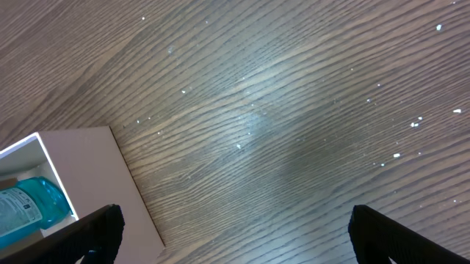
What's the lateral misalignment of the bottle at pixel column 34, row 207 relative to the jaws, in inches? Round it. Left by 10 in
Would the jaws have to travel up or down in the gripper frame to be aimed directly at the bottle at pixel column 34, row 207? Down
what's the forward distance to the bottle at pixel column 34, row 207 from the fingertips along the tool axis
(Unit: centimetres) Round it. About 17 cm
